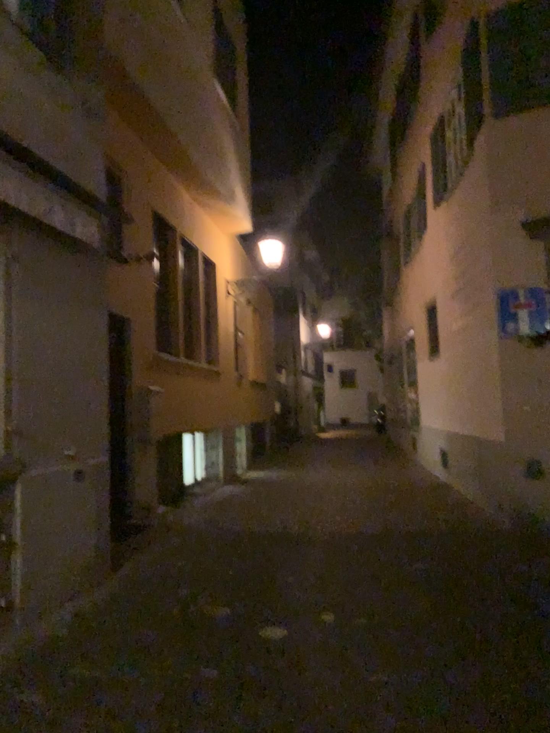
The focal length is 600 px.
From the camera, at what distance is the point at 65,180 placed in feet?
14.6

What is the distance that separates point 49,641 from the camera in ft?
12.0

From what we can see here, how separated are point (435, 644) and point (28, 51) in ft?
15.9

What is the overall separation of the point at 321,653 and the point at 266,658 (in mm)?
327

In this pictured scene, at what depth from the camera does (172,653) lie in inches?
139

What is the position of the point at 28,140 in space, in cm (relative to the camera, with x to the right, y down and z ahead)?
(-175, -156, 429)

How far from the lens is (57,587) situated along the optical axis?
4285 millimetres

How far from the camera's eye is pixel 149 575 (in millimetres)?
4945

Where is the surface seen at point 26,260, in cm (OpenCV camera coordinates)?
(-173, -68, 420)

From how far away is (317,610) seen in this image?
421cm

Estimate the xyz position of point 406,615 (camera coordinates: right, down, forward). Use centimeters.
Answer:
(90, 173, 406)

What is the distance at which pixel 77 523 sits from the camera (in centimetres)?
464

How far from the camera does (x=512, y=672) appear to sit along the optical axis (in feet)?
10.6

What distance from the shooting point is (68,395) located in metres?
4.68
